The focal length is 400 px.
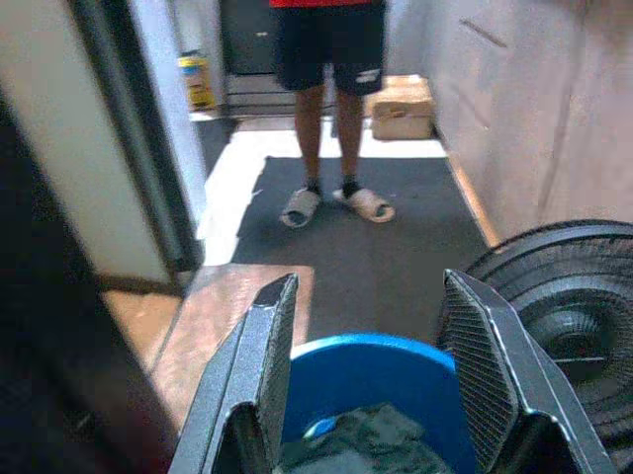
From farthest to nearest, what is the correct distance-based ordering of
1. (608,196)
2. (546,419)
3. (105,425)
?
1. (608,196)
2. (105,425)
3. (546,419)

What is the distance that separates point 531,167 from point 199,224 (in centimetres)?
95.8

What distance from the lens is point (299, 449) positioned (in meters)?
0.477

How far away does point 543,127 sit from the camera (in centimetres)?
100.2

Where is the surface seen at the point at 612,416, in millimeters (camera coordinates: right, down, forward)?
(359, 223, 504)

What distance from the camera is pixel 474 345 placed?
8.8 centimetres

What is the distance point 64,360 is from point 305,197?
114.9 cm

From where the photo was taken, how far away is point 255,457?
76mm

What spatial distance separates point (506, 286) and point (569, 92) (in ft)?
2.178

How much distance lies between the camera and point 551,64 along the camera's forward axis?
0.963 meters

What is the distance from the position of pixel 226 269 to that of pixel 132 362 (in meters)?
0.801

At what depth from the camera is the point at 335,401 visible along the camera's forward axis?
475 mm

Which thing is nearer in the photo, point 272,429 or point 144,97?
point 272,429

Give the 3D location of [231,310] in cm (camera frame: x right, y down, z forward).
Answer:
(-25.1, 20.7, 113.0)

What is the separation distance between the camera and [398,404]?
0.476m

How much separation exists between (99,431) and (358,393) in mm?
272

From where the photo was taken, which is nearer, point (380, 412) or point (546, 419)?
point (546, 419)

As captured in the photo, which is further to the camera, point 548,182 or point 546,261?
point 548,182

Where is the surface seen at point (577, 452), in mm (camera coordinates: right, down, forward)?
(40, 34, 63)

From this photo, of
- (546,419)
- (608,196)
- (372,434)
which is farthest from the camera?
(608,196)

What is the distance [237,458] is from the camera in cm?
7.1

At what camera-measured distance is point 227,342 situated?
8.2 centimetres

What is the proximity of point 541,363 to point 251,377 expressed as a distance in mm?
53
